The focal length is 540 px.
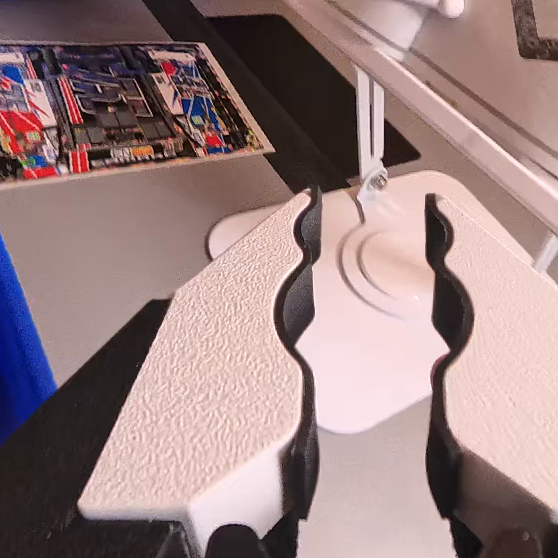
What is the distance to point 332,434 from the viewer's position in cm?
29.2

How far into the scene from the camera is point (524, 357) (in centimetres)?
7.8

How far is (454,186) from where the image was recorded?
1.425 feet

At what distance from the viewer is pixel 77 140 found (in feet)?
1.335

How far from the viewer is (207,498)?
0.068m

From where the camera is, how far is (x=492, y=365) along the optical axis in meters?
0.078

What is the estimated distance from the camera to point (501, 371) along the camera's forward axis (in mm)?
77

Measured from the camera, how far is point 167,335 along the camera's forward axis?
93 mm
